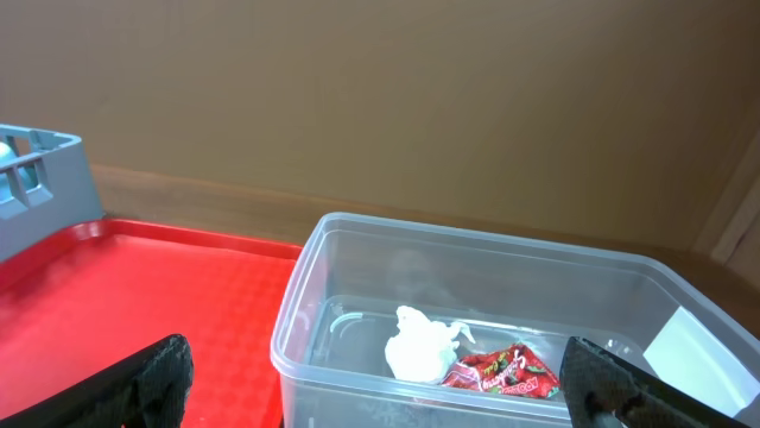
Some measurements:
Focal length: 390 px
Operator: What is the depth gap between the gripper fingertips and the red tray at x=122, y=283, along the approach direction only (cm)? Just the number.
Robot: 23.9
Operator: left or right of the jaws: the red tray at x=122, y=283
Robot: left
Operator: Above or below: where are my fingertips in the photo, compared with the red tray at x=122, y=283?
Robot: below
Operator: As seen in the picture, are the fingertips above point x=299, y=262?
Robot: no
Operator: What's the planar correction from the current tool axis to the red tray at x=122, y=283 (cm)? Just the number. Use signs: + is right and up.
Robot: [-25.1, -14.8]
